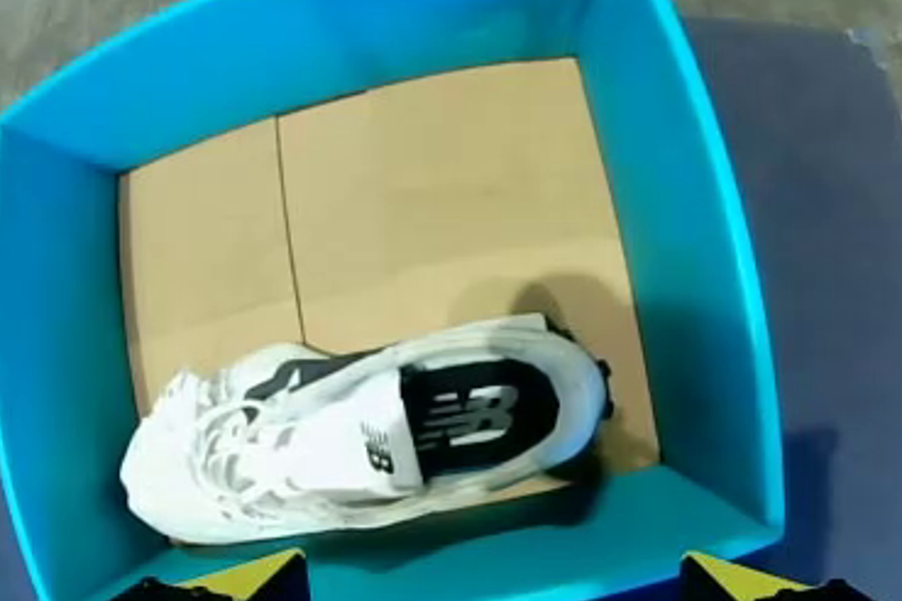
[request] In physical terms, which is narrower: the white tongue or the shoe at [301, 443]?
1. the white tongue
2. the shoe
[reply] 1
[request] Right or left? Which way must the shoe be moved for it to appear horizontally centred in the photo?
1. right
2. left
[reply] 1
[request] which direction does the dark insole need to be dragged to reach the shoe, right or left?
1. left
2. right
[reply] 1
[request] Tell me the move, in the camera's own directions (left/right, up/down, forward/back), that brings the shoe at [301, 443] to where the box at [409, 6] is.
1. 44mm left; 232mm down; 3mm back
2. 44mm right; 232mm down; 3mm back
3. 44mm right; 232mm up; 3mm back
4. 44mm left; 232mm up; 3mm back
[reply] 3
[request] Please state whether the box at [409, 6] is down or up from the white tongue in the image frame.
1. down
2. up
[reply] 2
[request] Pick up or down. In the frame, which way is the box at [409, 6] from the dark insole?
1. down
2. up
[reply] 2
